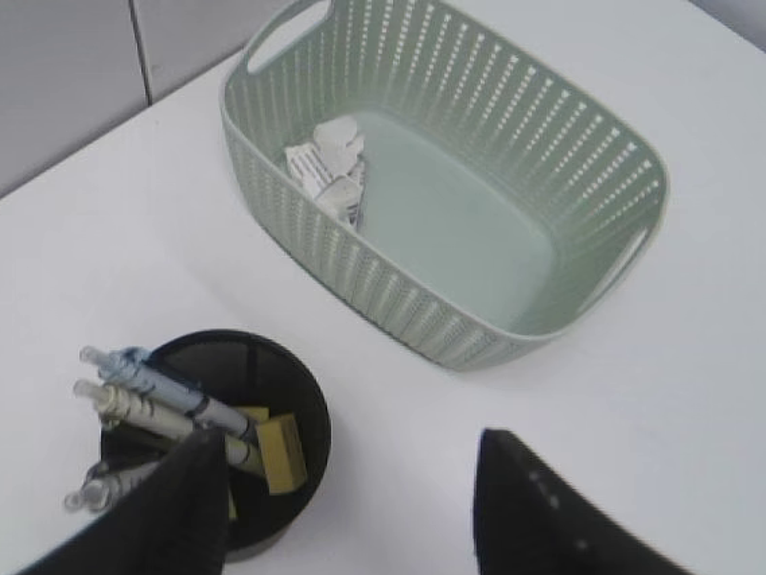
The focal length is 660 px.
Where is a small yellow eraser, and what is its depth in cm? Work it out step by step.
Position in the image: (276, 434)
Opposite edges: (274, 418), (290, 492)
Span in pixels = √((290 − 274)² + (492 − 418)²) = 76 px
Physical span ≈ 3.1 cm
Depth = focal length × physical span ÷ span in pixels = 660 × 3.1 ÷ 76 = 26.9 cm
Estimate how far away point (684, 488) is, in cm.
36.1
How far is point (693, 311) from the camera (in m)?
0.408
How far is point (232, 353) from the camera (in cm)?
27.1
